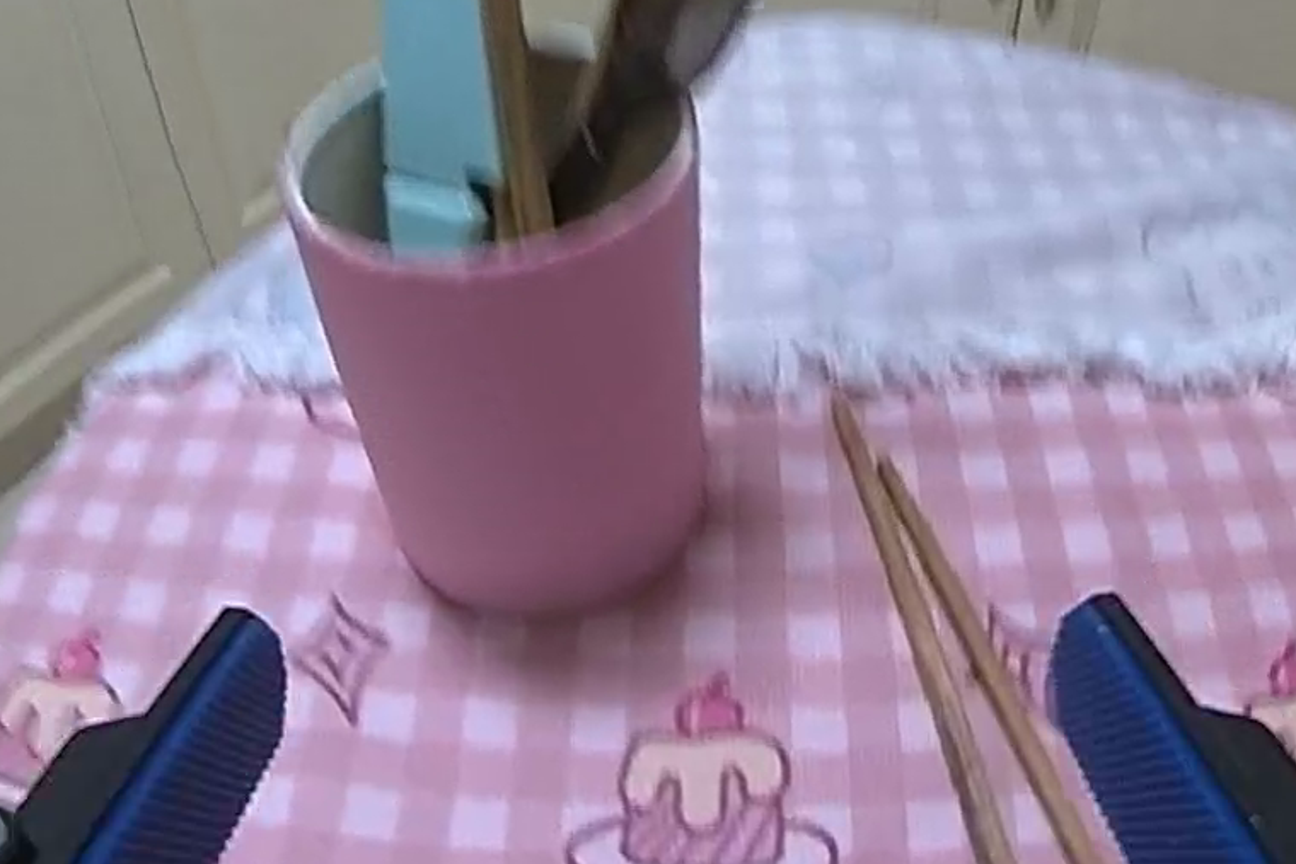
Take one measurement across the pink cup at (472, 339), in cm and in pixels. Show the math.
Actual size: about 7.3 cm
Edges: (327, 342), (699, 335)
Size in pixels = sqrt((699 - 327)^2 + (342 - 335)^2) = 372 px
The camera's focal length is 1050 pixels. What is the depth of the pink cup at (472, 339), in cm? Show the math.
Distance = focal length * actual size / size in pixels = 1050 * 7.3 / 372 = 20.6 cm
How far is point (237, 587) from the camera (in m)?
0.246
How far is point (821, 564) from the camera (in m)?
0.250
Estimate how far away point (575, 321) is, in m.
0.181
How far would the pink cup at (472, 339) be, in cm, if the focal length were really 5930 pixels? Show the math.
Distance = focal length * actual size / size in pixels = 5930 * 7.3 / 372 = 116.4 cm
